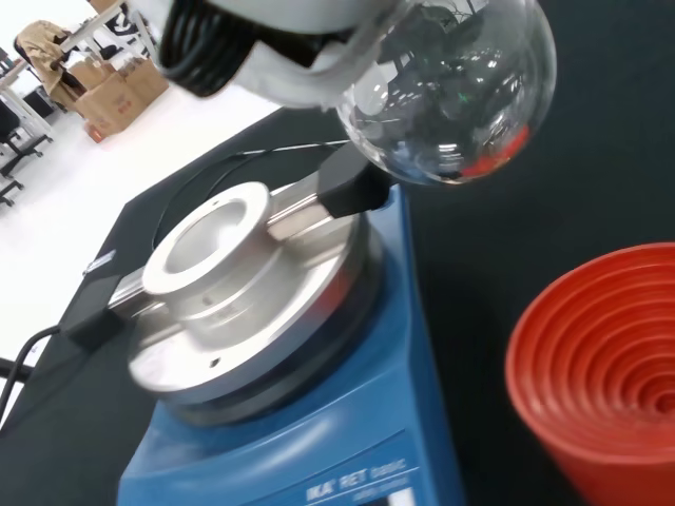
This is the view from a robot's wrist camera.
From the camera, how far is the point at <84, 219>? Roughly 153.2 in
Can you tell how much farther the camera is from the point at <571, 217> than from the point at <289, 240>? Roughly 2.3 in
i need the depth for the point at <311, 308> Roughly 10.8 in
how far away is the point at <158, 420> from the camera in this shot Roughly 13.4 in
Tell me how far it is between the point at <84, 219> and the point at <158, 420>. Roughly 151.2 in
What's the distance to the point at <513, 230> from the camera position? Roughly 15.1 in
how far between the point at <289, 240> and the point at <513, 230> Roughly 5.8 in
